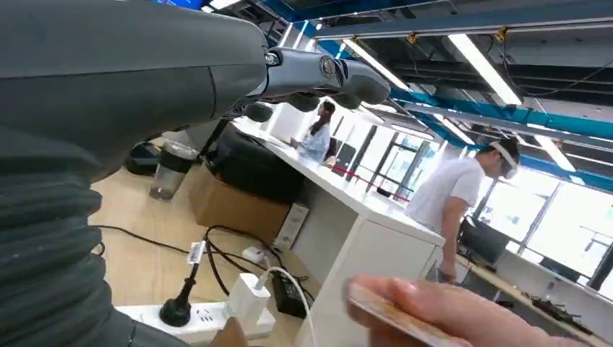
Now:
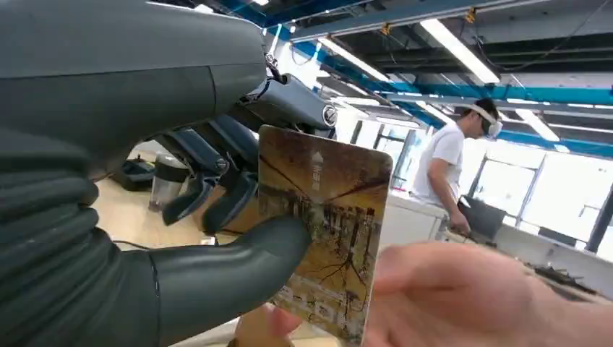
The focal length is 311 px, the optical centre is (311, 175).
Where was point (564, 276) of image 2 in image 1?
[562, 312]
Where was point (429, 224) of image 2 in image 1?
[428, 251]
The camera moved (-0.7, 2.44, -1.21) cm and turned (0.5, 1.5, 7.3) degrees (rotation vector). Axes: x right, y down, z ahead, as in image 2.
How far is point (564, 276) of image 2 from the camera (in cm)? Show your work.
Match in image 1: (562, 312)
Lens distortion: small
Without the rotation = (562, 312) rotated by (-0.5, -1.5, -7.3) degrees = (565, 280)
Disparity in y = 280 - 276 = 4 px, too small to triangulate
Depth by eye ≈ 191.8 cm
